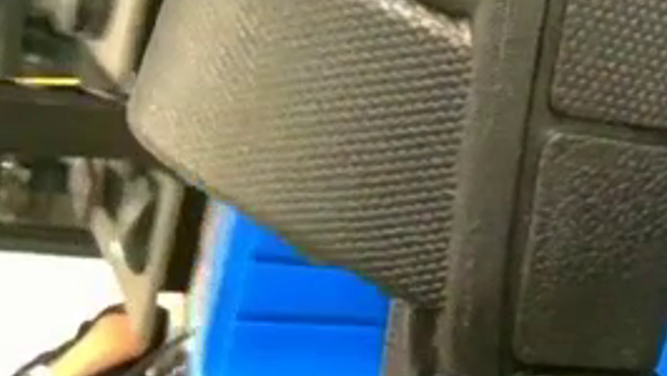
(1) From the camera, how far is the point at (460, 119)? Answer in a sentence.
Solution: The depth at the point at (460, 119) is 77 millimetres.
(2) Based on this photo, what's the distance between the point at (460, 119) and the point at (26, 317)? Answer in a sentence.
Solution: The Euclidean distance from the point at (460, 119) to the point at (26, 317) measures 3694 millimetres.
(3) Quick check: how far is the point at (470, 334) from the point at (1, 184)? Answer in a sentence.
Solution: The point at (1, 184) lies at a distance from the point at (470, 334) of about 3854 millimetres.
(4) Tell me how far it is between the point at (194, 229) and the point at (379, 124). Answer in a sentence.
Solution: A string stretched from the point at (194, 229) to the point at (379, 124) would measure 997 millimetres.
(5) Need depth of the point at (379, 124) from the camera. Answer in a sentence.
Solution: From the lens, the point at (379, 124) is about 79 millimetres away.
(6) Let me know the depth of the point at (470, 334). Answer in a sentence.
Solution: The range from the camera to the point at (470, 334) is 80 millimetres.
(7) Looking at this photo, is the point at (367, 101) farther from the camera than the point at (26, 317)?
Solution: Nope
(8) Quick one: the point at (194, 229) or the point at (1, 184), which is farther out from the camera? Answer in a sentence.
Solution: Checking the point at (1, 184) against the point at (194, 229), the farther from the camera turns out to be the point at (1, 184).
